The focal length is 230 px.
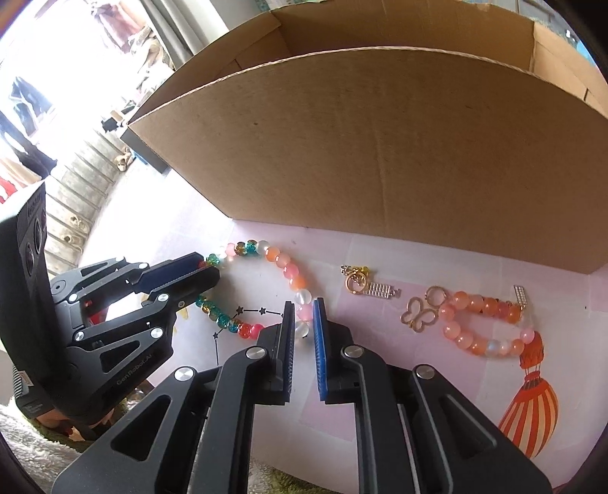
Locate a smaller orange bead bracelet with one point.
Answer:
(486, 323)

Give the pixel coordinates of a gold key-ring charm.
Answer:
(361,283)

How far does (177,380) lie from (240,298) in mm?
89

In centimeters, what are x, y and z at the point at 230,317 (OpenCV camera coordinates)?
(-4.6, 4.3, 14.3)

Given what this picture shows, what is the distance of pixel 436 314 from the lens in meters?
0.104

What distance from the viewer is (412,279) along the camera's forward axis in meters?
0.117

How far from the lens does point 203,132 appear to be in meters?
0.081

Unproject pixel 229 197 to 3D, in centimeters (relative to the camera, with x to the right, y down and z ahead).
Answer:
(-4.5, -3.4, 13.9)

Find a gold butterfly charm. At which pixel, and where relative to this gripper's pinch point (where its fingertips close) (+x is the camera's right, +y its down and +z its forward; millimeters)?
(420, 317), offset (62, -2, -22)

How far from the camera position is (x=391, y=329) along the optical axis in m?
0.111

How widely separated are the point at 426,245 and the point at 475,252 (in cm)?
3.2

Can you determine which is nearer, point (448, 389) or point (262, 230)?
point (448, 389)

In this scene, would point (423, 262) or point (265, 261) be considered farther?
point (265, 261)

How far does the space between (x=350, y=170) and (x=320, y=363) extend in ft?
0.236

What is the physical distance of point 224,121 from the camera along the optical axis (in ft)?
0.236

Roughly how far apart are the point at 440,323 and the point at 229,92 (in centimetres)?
13.6

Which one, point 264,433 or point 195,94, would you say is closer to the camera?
point 195,94

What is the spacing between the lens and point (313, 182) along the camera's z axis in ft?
0.320

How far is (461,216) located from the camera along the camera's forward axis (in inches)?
3.29

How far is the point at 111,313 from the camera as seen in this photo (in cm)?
19.2
